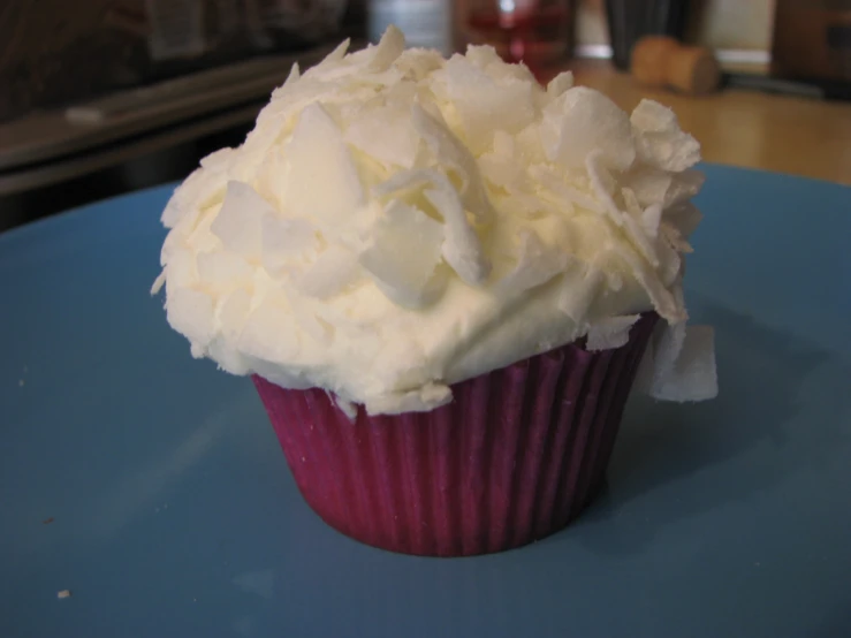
Do you know how wide the cupcake seen at 445,286 is?
Answer: around 8.0 cm
Would you mind estimating how wide the coconut flake seen at 321,171 is?
Answer: around 1.1 cm
Can you estimate how long the coconut flake seen at 321,171 is?
Answer: around 1.9 cm
What distance separates the purple cupcake liner seen at 464,452 from the camera?
Answer: around 22.5 cm
